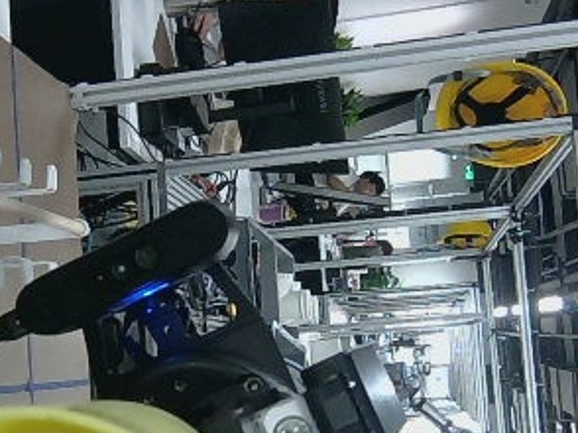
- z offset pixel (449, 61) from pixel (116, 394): 4 ft
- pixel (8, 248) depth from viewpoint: 4 ft
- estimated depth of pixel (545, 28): 5 ft
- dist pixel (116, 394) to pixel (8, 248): 3 ft
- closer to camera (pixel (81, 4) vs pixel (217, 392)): pixel (217, 392)
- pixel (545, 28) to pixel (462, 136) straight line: 2 ft
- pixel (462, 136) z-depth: 7 ft
